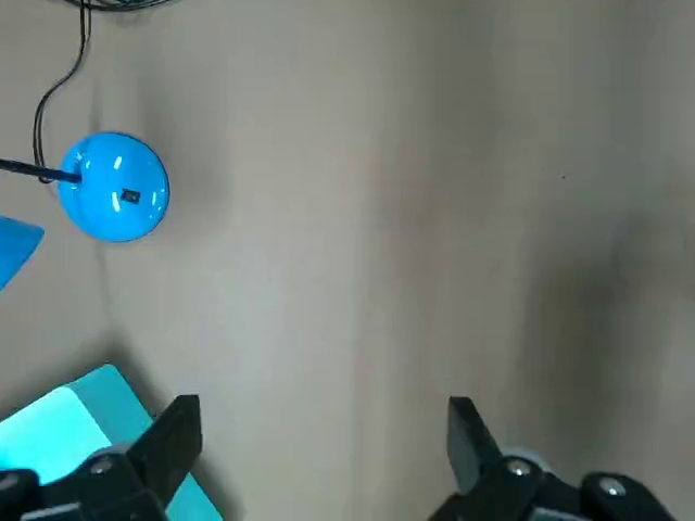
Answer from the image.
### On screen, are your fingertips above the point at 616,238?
No

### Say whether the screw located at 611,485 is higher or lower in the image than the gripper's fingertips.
Lower

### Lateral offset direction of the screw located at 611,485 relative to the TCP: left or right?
Right

